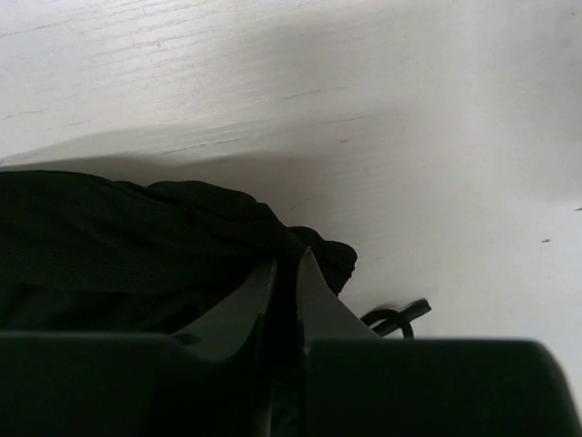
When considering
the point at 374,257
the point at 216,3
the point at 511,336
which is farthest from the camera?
the point at 511,336

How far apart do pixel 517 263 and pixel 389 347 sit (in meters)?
0.219

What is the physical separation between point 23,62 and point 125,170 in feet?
0.179

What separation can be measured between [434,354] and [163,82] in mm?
167

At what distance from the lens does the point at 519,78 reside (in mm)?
176

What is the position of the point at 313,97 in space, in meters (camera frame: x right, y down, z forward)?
(0.009, -0.050, 0.178)

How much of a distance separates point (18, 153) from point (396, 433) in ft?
0.663

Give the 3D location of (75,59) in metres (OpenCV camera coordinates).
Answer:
(-0.083, -0.061, 0.168)

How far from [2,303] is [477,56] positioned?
0.221m

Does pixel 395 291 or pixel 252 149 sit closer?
pixel 252 149

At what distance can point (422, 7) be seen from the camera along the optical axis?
162 mm

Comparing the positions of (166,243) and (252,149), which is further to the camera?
(252,149)

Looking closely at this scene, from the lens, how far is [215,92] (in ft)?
0.577

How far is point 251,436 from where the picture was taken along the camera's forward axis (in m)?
0.074

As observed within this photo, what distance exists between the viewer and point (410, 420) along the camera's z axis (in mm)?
30

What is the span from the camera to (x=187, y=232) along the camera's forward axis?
164 mm

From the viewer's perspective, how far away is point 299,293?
0.341 feet

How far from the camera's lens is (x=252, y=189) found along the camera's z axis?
19.7 cm

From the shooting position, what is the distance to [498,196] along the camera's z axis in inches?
7.98

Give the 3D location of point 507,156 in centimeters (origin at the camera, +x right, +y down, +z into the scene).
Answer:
(9.9, -2.8, 19.3)

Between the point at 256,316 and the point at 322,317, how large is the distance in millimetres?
13

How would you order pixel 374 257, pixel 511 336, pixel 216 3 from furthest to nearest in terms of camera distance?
1. pixel 511 336
2. pixel 374 257
3. pixel 216 3

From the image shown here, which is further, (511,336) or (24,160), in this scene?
(511,336)
